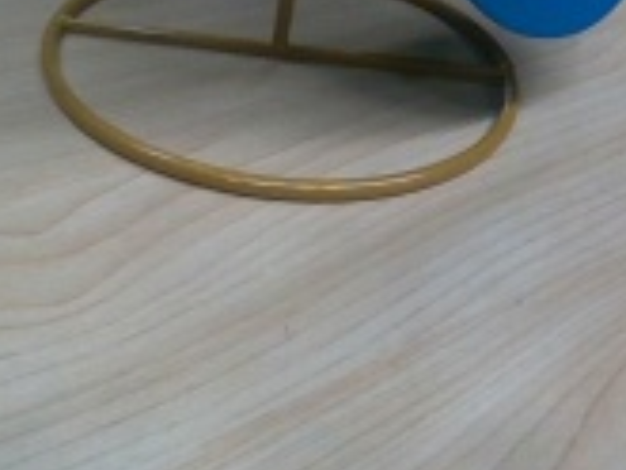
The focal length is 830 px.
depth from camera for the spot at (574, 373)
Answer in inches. Maybe 7.4 in.
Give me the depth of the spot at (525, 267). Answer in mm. Approximately 215 mm.
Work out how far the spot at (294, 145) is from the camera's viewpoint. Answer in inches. Around 9.5 in.
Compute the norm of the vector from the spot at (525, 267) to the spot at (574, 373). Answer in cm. Just about 3.4 cm.
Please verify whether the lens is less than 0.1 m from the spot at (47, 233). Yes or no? no
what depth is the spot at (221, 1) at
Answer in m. Depth: 0.310 m.
